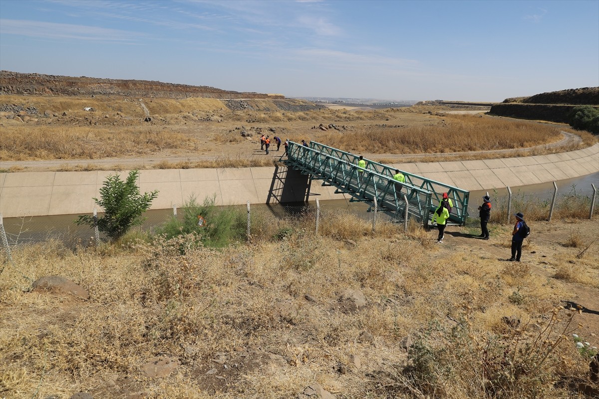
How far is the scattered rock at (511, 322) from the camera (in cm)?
642.2
